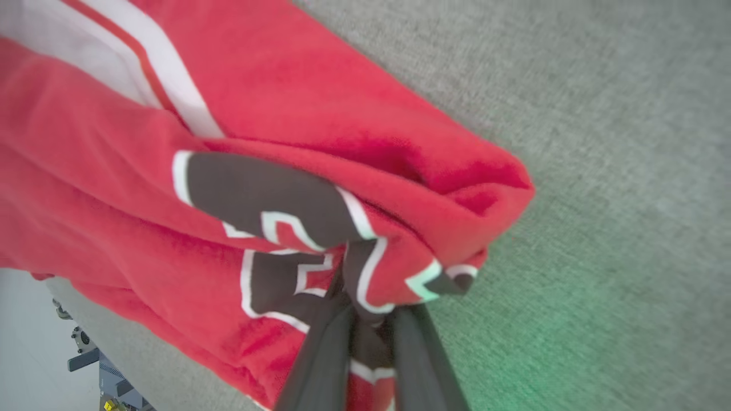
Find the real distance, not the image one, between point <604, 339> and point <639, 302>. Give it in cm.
1.6 cm.
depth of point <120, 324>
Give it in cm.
16.0 cm.
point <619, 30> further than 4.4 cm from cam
Yes.
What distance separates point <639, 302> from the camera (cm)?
8.3 cm.
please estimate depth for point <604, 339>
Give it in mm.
86 mm.
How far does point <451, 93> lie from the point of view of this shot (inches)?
3.6 in.
